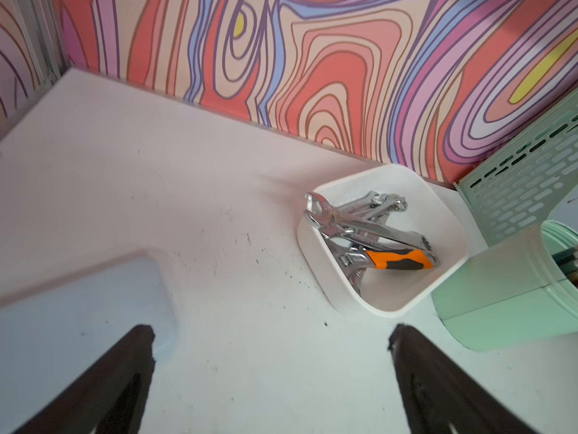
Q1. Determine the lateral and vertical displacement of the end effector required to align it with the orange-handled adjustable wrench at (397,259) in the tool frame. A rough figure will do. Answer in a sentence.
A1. To center the orange-handled adjustable wrench at (397,259) on the tool axis, the gripper moves 17 cm to the right and 16 cm down.

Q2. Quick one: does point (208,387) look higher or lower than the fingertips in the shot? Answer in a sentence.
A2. In the shot, point (208,387) appears lower than the fingertips.

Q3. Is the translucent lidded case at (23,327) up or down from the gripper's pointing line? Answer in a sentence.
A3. To aim directly at the translucent lidded case at (23,327), the end effector must shift, in its own frame, down.

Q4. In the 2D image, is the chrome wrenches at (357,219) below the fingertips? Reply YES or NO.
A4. NO.

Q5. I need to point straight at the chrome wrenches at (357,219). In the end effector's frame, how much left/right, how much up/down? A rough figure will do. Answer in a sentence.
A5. The sideways and vertical offset from the gripper's axis to the chrome wrenches at (357,219) is 13 cm to the right and 13 cm down.

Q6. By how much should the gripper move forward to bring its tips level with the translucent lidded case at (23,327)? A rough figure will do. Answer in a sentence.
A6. Projected onto the approach axis, the distance from the fingertips to the translucent lidded case at (23,327) comes to 8 cm.

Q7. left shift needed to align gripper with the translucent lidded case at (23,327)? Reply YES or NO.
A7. YES

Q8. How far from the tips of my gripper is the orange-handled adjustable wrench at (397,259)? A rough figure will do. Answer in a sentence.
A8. From the end effector fingertips to the orange-handled adjustable wrench at (397,259) it is 33 cm.

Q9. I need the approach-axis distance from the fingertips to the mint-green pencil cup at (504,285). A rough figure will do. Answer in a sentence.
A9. The forward offset of the mint-green pencil cup at (504,285) from the gripper's fingertips along the gripper's axis is 16 cm.

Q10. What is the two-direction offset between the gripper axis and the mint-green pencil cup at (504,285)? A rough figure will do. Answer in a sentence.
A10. To line the gripper up with the mint-green pencil cup at (504,285) in its own frame, it should move 26 cm to the right and 14 cm down.

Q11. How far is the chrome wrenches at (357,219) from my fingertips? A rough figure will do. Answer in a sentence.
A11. The Euclidean distance from the gripper fingertips to the chrome wrenches at (357,219) is 33 cm.

